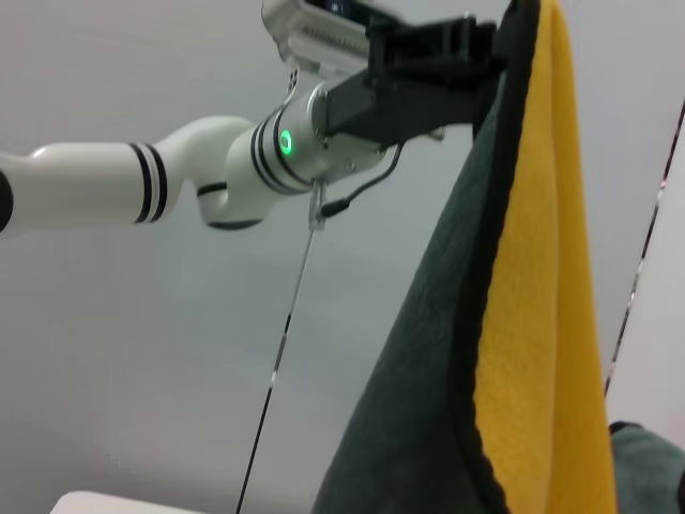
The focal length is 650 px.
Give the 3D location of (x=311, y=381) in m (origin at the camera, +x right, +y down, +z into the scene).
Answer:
(-0.045, 0.146, 0.766)

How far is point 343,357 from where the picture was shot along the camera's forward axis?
30.22 inches

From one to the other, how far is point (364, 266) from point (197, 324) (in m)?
0.203

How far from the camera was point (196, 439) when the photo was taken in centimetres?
75.7

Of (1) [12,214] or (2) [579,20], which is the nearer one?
(1) [12,214]

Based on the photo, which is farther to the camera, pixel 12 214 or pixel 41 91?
pixel 41 91

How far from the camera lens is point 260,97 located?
724mm

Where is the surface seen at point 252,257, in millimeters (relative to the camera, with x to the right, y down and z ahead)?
(-112, -1, 741)

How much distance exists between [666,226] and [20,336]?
2.461ft

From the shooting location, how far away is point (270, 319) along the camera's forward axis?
0.752m

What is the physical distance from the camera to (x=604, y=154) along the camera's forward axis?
0.786m

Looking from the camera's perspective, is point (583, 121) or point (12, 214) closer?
point (12, 214)

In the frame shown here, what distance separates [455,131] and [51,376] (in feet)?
1.754

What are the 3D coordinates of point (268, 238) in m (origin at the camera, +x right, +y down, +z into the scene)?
(-0.093, -0.023, 0.741)

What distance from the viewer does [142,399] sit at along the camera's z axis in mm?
744

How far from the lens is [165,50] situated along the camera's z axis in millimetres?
704

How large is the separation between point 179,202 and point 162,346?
0.164 metres

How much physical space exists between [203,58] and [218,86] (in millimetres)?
33

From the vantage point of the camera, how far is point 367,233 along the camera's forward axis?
29.77 inches

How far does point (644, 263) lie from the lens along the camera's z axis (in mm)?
799

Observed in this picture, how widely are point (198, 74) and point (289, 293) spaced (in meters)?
0.263
